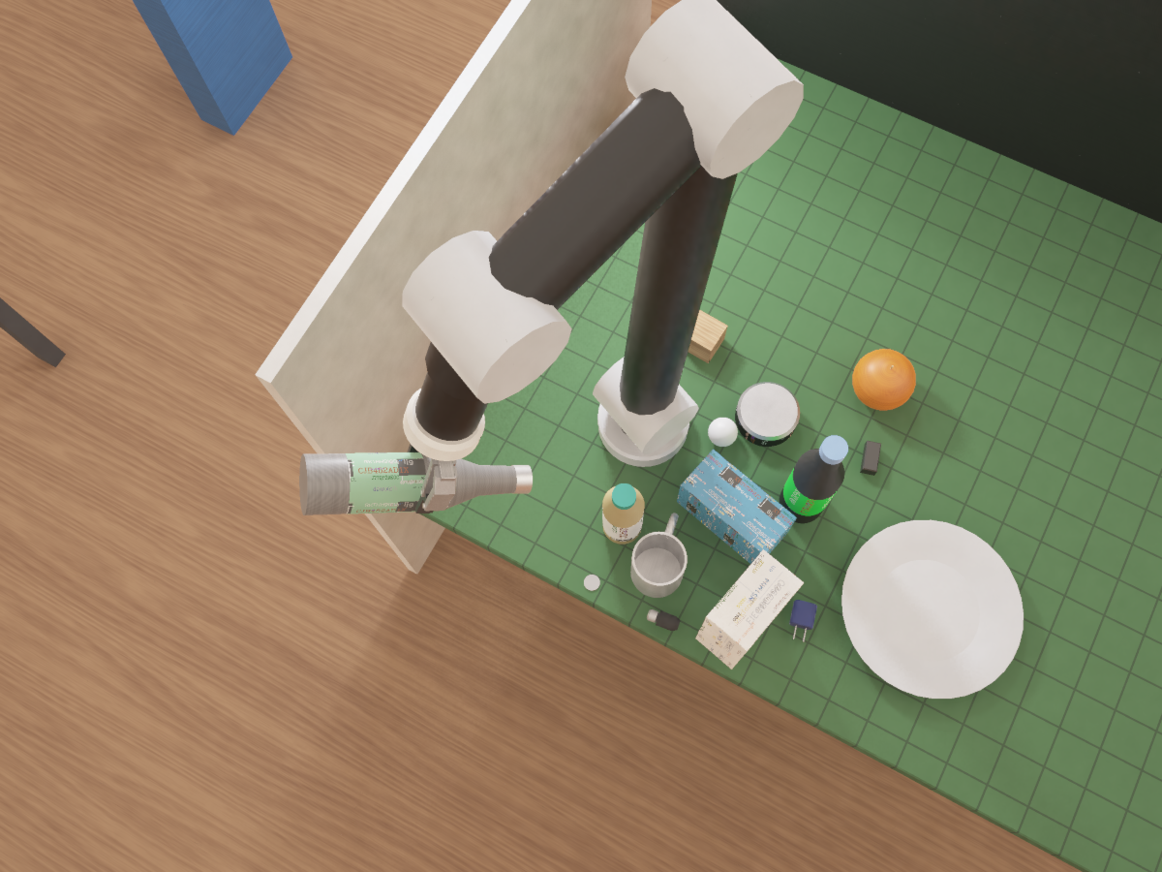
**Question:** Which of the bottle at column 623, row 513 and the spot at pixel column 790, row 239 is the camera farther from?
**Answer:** spot at pixel column 790, row 239

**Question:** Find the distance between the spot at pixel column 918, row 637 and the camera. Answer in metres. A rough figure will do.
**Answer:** 1.4

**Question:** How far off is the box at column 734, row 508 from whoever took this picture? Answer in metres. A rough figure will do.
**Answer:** 1.4

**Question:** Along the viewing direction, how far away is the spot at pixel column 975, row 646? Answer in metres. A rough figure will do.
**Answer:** 1.4

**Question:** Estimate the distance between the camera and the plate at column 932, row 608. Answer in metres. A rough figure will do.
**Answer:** 1.4

